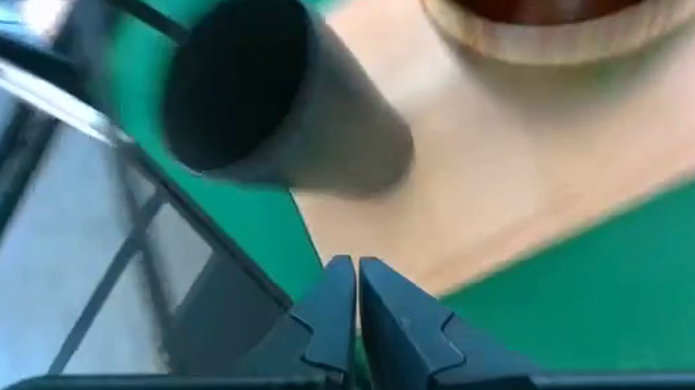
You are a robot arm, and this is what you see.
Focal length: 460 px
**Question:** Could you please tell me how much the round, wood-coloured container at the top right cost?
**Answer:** The photo can't show its price.

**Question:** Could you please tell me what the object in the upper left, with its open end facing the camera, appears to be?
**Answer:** A dark grey cup

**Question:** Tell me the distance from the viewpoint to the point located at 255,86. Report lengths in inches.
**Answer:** Roughly 8.5 inches.

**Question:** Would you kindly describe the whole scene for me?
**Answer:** A gripper's dark, pointed fingers reach in from the bottom edge over a light wooden board on a green surface. A dark grey cup and part of a round, wood-coloured container with a reddish-brown inside are near the top. The picture is blurry, and a greyish floor with dark lines shows at the left.

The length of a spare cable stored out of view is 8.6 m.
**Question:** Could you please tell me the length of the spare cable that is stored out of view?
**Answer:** The spare cable is 8.6 m long.

